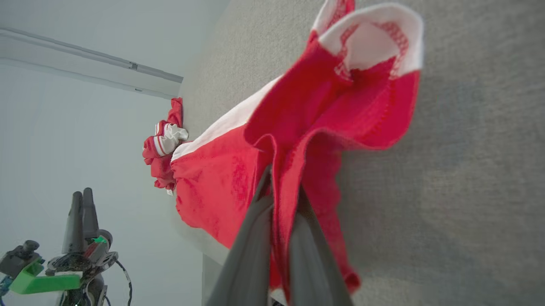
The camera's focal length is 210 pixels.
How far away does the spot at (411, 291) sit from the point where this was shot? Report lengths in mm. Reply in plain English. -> The depth of the spot at (411, 291) is 94 millimetres.
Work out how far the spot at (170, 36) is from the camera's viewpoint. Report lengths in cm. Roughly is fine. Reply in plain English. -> Relative to the camera, the spot at (170, 36) sits at a depth of 81 centimetres.
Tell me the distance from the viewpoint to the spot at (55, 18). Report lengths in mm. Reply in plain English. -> From where the picture was taken, the spot at (55, 18) is about 673 millimetres away.
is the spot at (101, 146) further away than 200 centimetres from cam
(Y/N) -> N
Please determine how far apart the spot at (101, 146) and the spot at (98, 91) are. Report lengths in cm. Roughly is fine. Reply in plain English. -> The straight-line distance between the spot at (101, 146) and the spot at (98, 91) is 25 centimetres.
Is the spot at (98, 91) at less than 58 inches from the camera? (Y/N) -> Y
